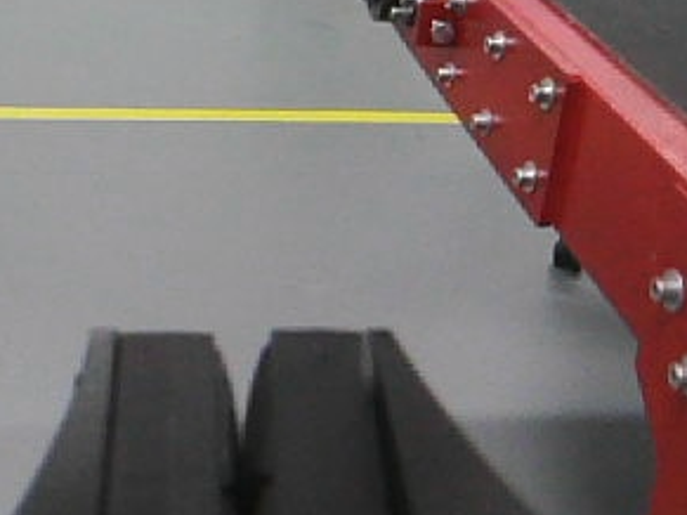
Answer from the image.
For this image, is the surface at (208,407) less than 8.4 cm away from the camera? nope
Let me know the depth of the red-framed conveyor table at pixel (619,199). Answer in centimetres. around 64.7 cm
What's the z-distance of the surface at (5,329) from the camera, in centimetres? around 170.4 cm
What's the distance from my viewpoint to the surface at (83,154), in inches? around 87.1 in
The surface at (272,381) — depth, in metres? around 0.122 m
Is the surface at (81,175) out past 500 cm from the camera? nope
